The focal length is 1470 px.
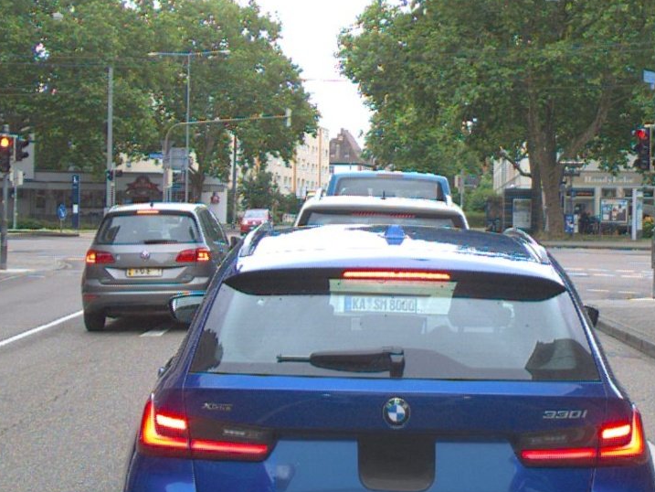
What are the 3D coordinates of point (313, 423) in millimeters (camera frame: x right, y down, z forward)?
(-39, 491, 4306)

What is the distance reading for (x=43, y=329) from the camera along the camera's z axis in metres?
19.5

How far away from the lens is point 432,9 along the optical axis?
75255 millimetres

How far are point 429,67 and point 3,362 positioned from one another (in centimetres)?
5540

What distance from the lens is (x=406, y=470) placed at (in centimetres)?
433

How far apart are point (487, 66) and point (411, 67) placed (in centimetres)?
393

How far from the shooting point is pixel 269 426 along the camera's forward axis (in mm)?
4305

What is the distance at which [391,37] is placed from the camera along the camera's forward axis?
71.8 m

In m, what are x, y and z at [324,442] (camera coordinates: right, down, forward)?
(0.00, 0.55, 4.33)

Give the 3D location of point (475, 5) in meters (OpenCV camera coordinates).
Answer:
(7.05, -10.92, 69.76)

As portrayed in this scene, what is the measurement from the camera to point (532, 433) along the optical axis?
14.1 ft

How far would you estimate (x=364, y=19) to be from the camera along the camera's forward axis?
244ft

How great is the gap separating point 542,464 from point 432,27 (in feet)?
225

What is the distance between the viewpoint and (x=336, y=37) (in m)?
74.5

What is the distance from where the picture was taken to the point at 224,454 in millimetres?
4409

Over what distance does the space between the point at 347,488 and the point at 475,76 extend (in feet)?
212
